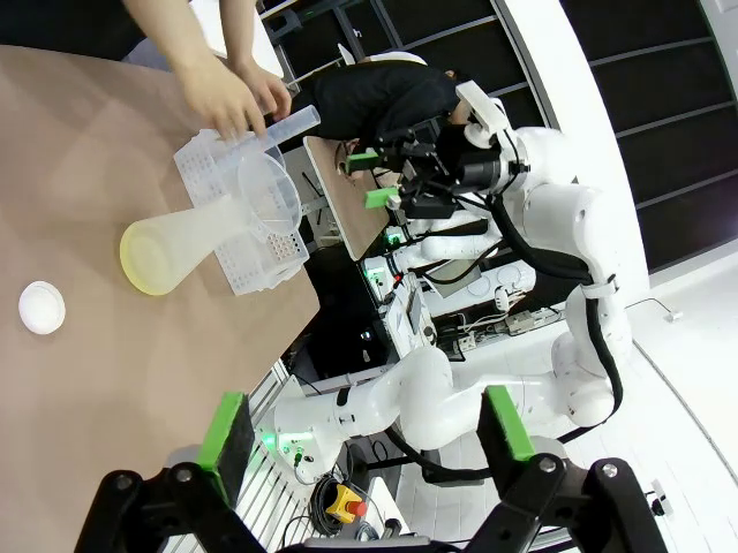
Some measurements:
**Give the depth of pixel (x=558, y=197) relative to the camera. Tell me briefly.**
Maybe 50cm.

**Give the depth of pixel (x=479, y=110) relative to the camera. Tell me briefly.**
Maybe 42cm.

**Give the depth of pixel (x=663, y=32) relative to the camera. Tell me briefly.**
Maybe 328cm.

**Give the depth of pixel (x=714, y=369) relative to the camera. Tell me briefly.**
Maybe 255cm.

